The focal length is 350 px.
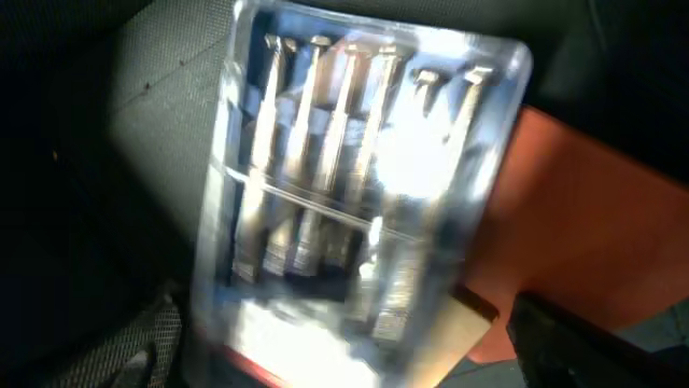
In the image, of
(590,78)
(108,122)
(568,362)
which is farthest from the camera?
(108,122)

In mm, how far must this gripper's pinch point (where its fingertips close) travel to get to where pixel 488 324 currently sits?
41

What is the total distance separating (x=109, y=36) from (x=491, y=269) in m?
0.129

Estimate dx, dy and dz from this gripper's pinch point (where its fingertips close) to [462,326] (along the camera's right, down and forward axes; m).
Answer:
(0.034, 0.002, 0.002)

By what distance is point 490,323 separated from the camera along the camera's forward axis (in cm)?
9.6

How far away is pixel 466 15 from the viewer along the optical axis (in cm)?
9.5

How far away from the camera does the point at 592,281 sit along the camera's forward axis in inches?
3.38

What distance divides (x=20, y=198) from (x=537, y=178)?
15.8 cm

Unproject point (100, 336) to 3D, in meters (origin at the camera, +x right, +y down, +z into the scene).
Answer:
(-0.048, 0.029, 0.069)

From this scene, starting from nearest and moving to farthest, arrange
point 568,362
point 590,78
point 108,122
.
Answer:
point 568,362
point 590,78
point 108,122

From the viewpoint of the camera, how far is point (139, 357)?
0.080 meters

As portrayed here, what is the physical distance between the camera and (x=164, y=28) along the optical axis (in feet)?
0.332

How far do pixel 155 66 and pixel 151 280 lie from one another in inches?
3.17

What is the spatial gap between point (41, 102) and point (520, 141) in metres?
0.143

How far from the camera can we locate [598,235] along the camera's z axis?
83 millimetres

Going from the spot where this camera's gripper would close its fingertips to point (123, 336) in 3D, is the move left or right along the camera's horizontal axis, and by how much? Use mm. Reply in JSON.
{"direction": "left", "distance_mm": 46}

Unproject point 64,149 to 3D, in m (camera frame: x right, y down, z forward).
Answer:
(-0.094, -0.015, 0.117)

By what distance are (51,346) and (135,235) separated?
0.132 ft

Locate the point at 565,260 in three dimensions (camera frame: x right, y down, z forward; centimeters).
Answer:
(5.6, 1.7, 8.6)

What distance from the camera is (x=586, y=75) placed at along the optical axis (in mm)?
92

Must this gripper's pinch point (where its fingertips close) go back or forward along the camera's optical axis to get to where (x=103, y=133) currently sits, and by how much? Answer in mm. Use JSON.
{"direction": "forward", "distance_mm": 20}

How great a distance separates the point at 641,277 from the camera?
0.270 ft

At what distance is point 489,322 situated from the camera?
0.096 meters

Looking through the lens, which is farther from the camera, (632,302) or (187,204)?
(187,204)

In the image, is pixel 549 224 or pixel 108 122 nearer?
pixel 549 224

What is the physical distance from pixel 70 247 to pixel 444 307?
129 mm

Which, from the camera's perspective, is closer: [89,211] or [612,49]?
[612,49]
